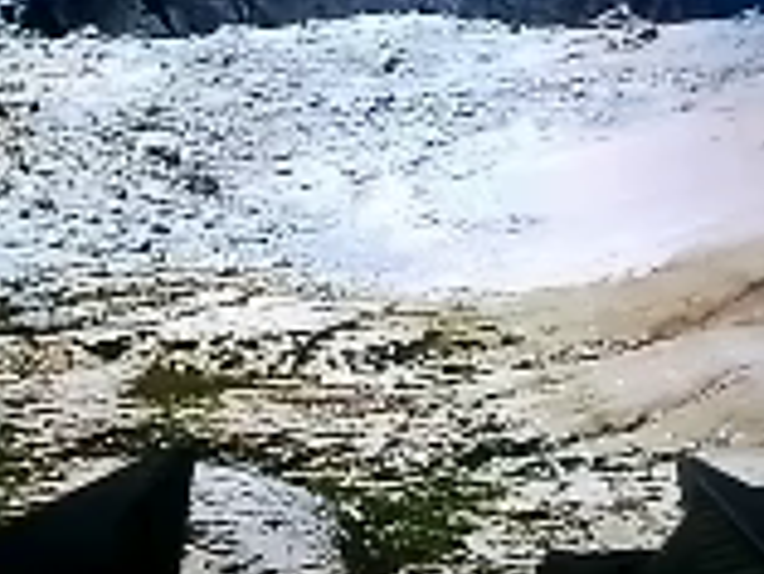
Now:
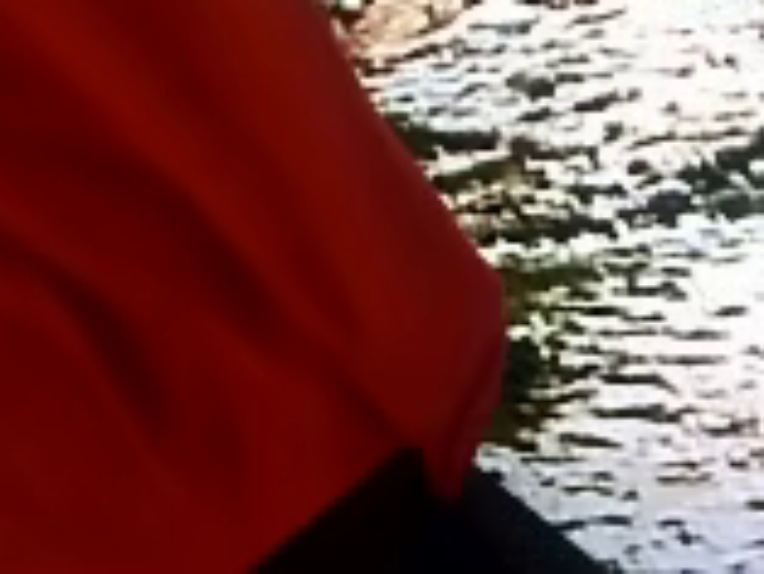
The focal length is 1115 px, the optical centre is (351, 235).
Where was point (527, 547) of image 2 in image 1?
on the gripper
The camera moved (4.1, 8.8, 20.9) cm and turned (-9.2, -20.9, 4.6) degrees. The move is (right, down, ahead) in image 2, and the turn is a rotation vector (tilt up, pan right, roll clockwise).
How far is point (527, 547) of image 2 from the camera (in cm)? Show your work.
Match in image 1: it moves with the camera, so can't triangulate
Estimated depth ~ 12.5 cm
